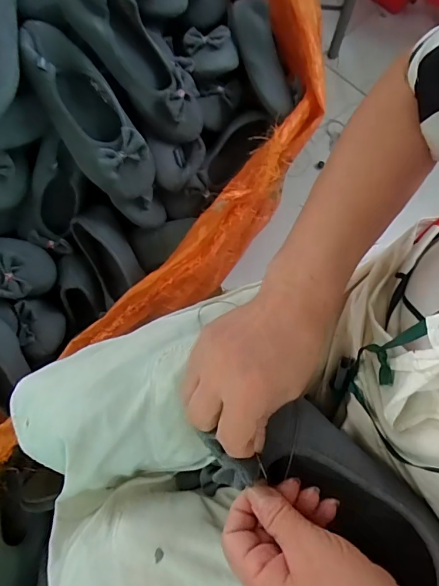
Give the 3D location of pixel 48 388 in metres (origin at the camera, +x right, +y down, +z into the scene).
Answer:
(-0.160, 0.089, 0.381)

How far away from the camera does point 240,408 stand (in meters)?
0.27

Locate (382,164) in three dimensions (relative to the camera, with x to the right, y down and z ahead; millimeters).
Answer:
(116, -91, 289)

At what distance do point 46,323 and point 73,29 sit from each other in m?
0.42

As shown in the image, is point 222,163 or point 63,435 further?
point 222,163

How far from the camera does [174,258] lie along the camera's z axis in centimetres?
56.7

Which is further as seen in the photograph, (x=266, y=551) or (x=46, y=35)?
(x=46, y=35)

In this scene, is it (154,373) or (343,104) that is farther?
(343,104)

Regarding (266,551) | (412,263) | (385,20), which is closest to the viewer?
(266,551)

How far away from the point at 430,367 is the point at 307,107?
1.680ft

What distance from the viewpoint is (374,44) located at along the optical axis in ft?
3.60

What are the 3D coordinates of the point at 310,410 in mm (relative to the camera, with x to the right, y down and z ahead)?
(73, 94, 326)

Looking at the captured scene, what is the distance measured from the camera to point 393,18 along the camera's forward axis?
44.04 inches

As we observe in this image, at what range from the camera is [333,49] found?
42.16 inches

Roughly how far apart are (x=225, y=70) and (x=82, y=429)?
1.938 ft

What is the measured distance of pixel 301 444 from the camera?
12.15 inches

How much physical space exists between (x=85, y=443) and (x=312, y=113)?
0.55 m

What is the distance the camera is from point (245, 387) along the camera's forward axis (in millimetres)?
267

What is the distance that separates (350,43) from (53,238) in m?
0.94

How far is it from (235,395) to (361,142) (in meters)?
0.20

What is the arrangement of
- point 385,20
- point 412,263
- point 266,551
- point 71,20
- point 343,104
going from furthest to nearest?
point 385,20, point 343,104, point 71,20, point 412,263, point 266,551

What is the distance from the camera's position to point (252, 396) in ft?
0.87

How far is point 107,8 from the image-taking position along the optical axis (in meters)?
0.52
